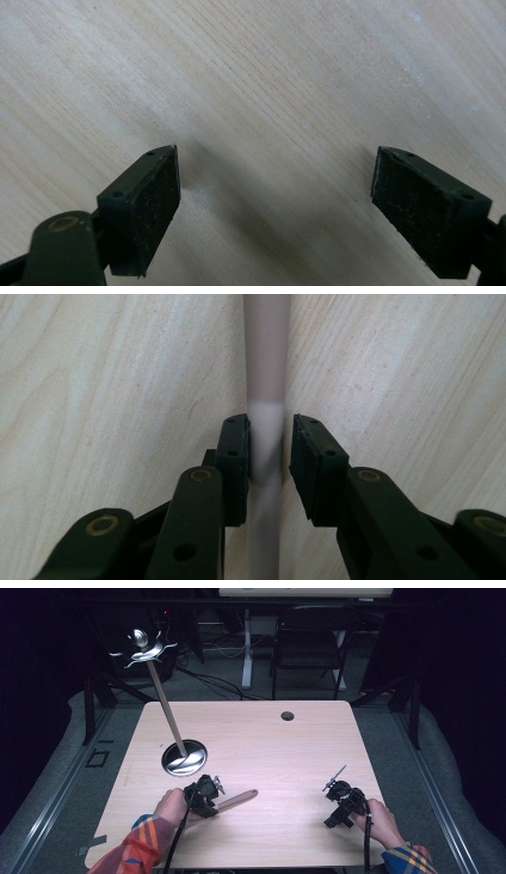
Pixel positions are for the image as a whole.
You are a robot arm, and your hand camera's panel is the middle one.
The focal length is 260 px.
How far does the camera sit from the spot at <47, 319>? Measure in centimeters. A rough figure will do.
The camera is 11 centimeters from the spot at <47, 319>.
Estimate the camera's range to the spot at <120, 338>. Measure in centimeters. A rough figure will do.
11 centimeters, roughly.
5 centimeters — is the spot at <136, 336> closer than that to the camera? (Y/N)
N
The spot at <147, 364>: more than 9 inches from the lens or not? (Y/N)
N
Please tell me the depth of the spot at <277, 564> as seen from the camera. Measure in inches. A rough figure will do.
Around 4 inches.
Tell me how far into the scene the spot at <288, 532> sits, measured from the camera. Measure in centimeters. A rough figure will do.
The camera is 12 centimeters from the spot at <288, 532>.
